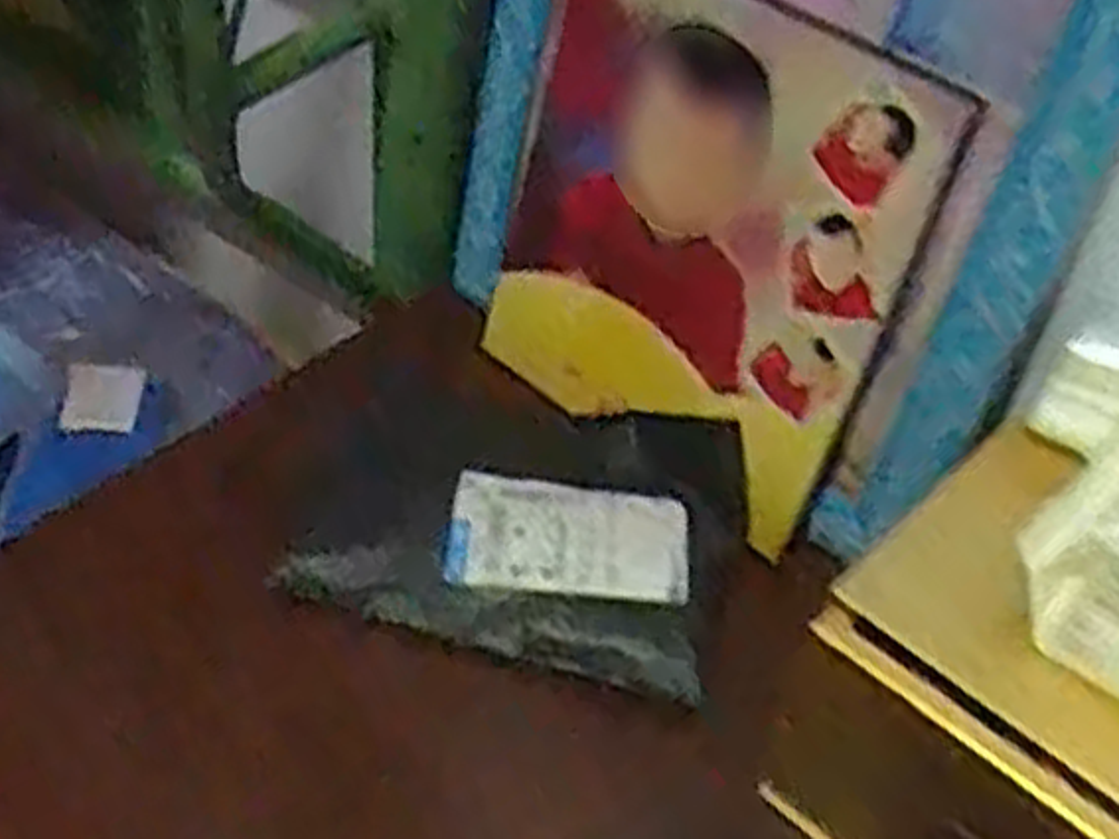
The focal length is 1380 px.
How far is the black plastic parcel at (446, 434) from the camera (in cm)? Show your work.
Endpoints: (310, 487), (725, 589)
Actual size ≈ 24.4 cm
Size in the image = √((725 - 310)² + (589 - 487)²) = 427 px
Depth = focal length · actual size / size in the image = 1380 · 24.4 / 427 = 78.9 cm
